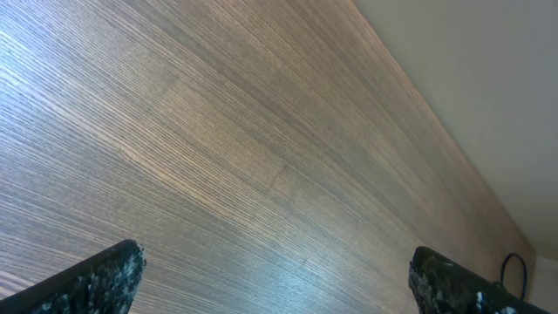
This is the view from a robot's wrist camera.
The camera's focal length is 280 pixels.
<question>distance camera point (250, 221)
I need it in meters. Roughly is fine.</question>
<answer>0.34 m.</answer>
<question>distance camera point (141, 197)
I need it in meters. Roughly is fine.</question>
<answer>0.28 m.</answer>
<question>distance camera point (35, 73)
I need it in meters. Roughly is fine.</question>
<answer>0.24 m.</answer>
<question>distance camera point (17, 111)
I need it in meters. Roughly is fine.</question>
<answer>0.23 m.</answer>
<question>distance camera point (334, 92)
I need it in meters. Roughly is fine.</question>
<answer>0.42 m.</answer>
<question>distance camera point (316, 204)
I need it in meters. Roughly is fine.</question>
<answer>0.40 m.</answer>
